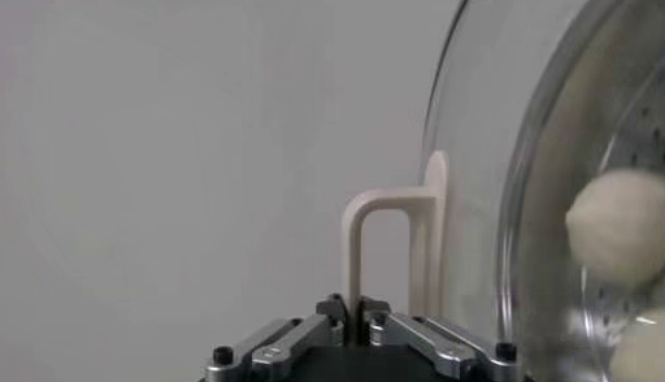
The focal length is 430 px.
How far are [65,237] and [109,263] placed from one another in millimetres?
69

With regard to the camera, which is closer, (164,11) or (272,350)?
(272,350)

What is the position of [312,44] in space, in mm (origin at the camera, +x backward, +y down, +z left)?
(-534, -179, 25)

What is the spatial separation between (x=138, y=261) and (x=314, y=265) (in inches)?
9.19

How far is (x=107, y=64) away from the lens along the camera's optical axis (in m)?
0.556

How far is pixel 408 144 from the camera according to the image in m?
0.541

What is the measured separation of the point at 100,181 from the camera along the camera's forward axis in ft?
1.821

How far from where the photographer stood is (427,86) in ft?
1.769

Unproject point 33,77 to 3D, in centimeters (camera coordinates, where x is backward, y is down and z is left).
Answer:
(-56.0, -15.0, 39.6)

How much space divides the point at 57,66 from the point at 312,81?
338mm

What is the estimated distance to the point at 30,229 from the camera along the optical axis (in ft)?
1.830

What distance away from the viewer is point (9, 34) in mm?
562

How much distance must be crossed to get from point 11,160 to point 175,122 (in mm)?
231

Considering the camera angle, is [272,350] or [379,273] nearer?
[272,350]

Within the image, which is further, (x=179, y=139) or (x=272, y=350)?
(x=179, y=139)

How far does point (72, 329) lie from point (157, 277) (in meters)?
0.139

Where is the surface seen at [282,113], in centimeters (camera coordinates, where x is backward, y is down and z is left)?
(-53.8, -9.5, 6.3)

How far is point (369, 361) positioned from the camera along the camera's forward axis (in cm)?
16.6

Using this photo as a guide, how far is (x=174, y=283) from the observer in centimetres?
55.1

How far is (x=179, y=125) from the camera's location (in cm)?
55.1

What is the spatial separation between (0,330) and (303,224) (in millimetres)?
437
